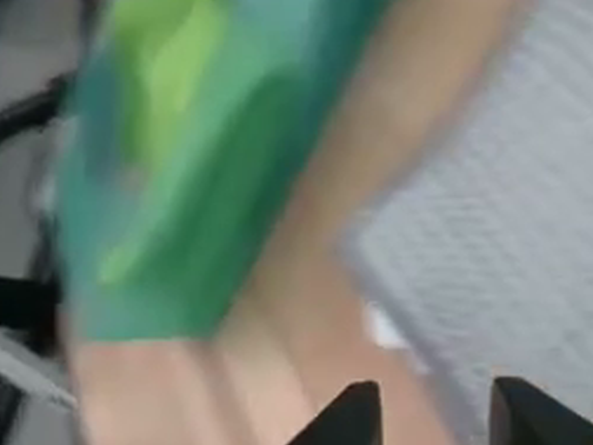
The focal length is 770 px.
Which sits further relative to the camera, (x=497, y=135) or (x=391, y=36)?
(x=391, y=36)

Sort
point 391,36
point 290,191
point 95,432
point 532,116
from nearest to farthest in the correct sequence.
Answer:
point 532,116 < point 391,36 < point 290,191 < point 95,432

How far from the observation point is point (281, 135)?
350 millimetres

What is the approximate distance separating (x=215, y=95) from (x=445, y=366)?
0.155 meters

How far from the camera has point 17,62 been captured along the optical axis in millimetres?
5058

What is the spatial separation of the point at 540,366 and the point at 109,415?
37.9cm

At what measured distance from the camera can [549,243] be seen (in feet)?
0.757

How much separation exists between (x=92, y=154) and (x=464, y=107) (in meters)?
0.284

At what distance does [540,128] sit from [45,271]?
21.00 inches

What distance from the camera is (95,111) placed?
0.490 m

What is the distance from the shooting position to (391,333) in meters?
0.287

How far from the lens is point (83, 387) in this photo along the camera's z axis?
1.945ft

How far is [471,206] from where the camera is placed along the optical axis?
265mm

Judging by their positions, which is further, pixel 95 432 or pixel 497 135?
pixel 95 432

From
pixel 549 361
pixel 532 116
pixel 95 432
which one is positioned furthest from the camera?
pixel 95 432

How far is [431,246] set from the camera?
0.279m

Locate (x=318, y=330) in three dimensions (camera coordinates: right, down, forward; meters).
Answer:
(0.010, 0.047, 0.330)

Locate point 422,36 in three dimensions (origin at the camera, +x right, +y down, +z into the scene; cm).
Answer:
(5.1, -7.5, 31.1)

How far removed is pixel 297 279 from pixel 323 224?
0.097ft

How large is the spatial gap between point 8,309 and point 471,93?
51.0 cm

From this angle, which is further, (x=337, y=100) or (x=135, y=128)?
(x=135, y=128)

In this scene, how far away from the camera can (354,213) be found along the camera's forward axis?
12.84 inches

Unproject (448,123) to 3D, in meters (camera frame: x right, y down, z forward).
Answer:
(0.057, -0.037, 0.285)
